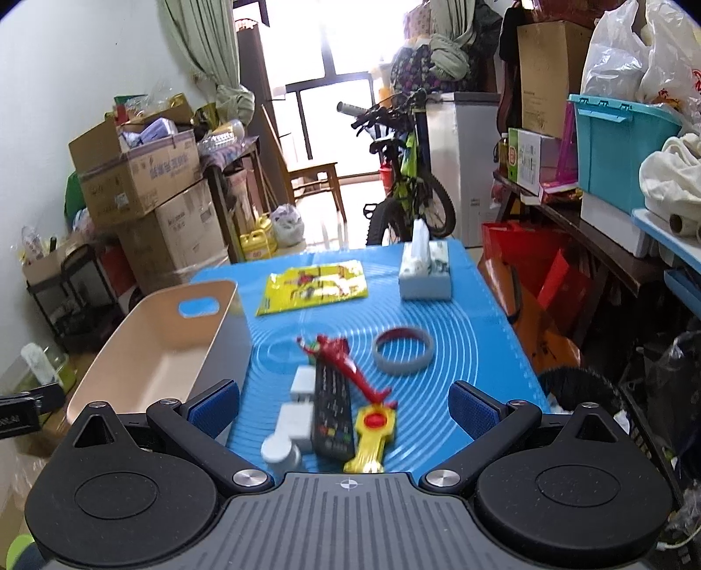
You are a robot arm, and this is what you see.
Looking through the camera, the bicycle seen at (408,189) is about 116.0 cm away.
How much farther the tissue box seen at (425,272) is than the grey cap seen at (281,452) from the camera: 25.3 cm.
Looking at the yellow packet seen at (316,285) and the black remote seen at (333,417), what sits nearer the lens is the black remote.
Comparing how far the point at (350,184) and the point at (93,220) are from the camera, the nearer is the point at (93,220).
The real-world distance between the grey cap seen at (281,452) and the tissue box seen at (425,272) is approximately 37.9 cm.
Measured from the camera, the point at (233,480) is 5.6 cm away.
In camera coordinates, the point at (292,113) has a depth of 282.3 cm.
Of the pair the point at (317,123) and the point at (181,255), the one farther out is the point at (317,123).
